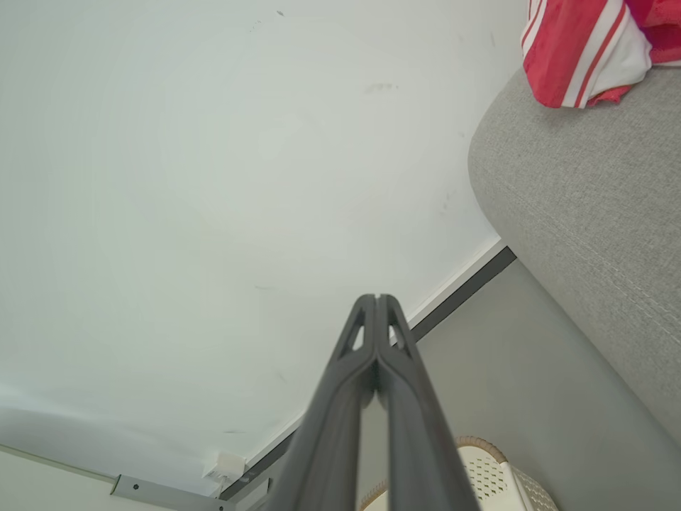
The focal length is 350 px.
* **viewer distance to the point at (225, 373):** 0.860 m.
* **sensor-to-point at (415, 229) distance:** 0.676 m.
* **Euclidean the point at (225, 373)–the point at (479, 218):** 0.693 m.
* **the point at (415, 229) / the point at (200, 262) distance:** 0.423 m.
* **range the point at (179, 238) to the point at (570, 262):** 0.642 m.
* **viewer distance to the point at (200, 262):** 0.702 m.
